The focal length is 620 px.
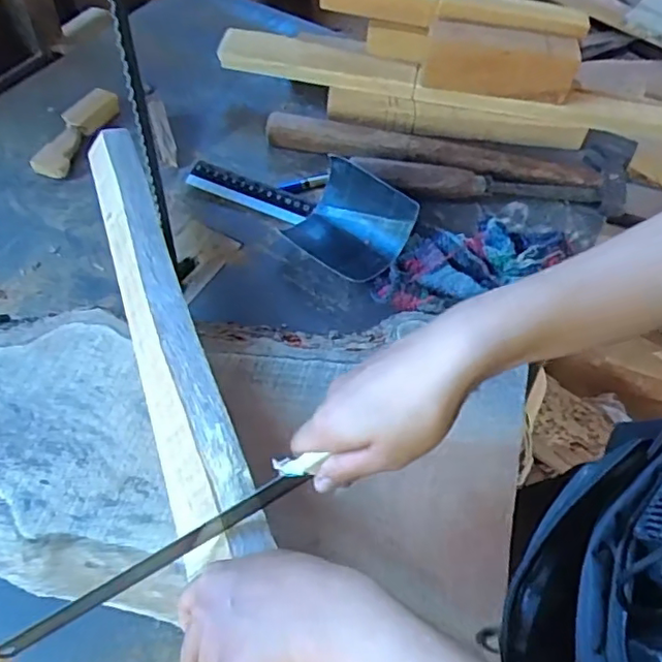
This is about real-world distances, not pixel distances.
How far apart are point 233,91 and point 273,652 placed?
616 mm

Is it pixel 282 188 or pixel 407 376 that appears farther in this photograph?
pixel 282 188

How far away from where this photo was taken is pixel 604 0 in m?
1.69

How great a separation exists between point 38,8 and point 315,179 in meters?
0.60

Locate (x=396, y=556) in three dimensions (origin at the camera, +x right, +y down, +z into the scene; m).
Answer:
(0.043, 0.149, 0.407)

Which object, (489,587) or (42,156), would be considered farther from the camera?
(42,156)

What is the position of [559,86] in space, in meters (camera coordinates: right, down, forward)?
(0.247, -0.265, 0.661)

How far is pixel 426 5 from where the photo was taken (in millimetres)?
669

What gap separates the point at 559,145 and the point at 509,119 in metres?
0.07

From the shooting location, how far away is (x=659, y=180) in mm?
1454

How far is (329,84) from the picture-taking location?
0.69 metres

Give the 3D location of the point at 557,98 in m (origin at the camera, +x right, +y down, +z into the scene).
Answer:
(0.246, -0.253, 0.666)

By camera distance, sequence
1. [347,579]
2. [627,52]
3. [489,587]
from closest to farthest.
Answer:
1. [347,579]
2. [489,587]
3. [627,52]

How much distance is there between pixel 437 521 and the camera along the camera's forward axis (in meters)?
0.42

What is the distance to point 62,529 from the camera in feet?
1.32

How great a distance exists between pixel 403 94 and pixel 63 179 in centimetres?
37.4

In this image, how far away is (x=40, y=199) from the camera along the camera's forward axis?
615 mm

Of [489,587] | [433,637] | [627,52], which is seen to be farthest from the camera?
[627,52]

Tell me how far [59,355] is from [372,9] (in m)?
0.49

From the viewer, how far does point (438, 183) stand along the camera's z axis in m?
0.62

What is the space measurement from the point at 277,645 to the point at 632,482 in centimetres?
18.5

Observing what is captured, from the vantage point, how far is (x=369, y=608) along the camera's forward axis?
0.26 meters

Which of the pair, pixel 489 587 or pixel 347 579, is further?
pixel 489 587
